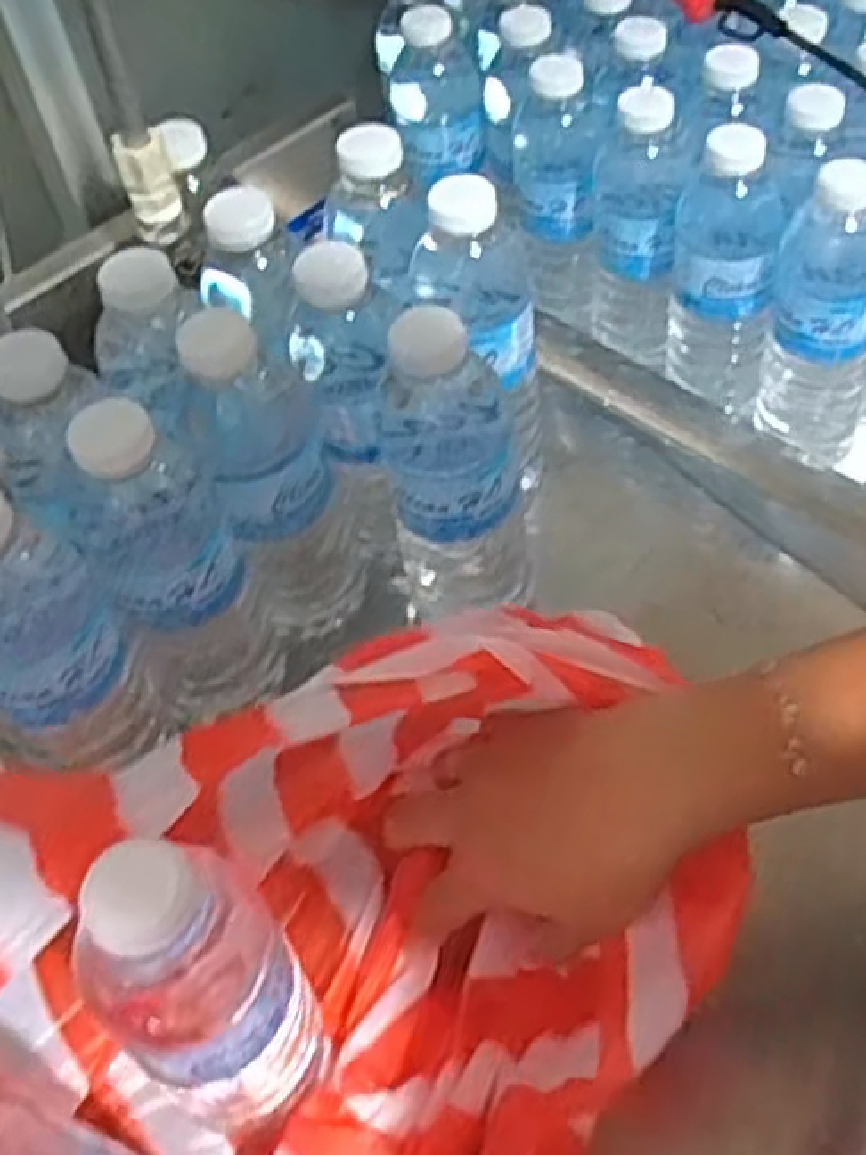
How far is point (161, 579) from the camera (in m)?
0.49
